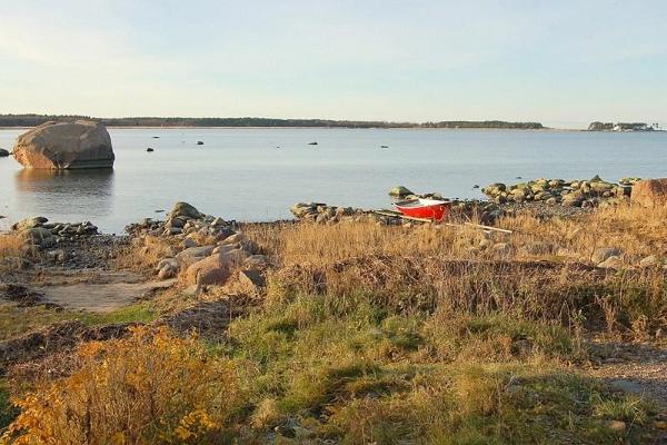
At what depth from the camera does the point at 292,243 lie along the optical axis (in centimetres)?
1617

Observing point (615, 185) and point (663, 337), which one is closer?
point (663, 337)

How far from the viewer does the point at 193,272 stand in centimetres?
1322

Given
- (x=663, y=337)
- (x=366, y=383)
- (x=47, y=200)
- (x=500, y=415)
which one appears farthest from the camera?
(x=47, y=200)

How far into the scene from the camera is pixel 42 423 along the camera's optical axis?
13.5 ft

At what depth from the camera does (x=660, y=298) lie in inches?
333

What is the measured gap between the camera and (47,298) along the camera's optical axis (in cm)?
1343

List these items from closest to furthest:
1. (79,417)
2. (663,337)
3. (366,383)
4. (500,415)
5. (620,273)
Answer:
(79,417)
(500,415)
(366,383)
(663,337)
(620,273)

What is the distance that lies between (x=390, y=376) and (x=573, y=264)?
510 centimetres

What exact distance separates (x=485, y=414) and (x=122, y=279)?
12.2m

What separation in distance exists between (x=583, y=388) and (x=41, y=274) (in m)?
14.2

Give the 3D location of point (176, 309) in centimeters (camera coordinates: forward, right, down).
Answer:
(1063, -245, 136)

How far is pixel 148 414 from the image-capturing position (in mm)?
4492

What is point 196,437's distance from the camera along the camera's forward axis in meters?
4.54

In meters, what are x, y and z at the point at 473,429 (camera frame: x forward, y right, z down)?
(5.00, 1.02, 1.52)

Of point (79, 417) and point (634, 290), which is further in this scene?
point (634, 290)

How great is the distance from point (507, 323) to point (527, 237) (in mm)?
10434

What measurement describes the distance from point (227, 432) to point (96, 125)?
193 ft

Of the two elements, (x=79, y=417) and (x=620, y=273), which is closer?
(x=79, y=417)

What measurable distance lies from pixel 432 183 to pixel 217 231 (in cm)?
2900

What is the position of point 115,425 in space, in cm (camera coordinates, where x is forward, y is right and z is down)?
(429, -137, 127)

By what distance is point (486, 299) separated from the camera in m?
8.65

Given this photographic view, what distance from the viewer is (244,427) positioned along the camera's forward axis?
17.8 ft
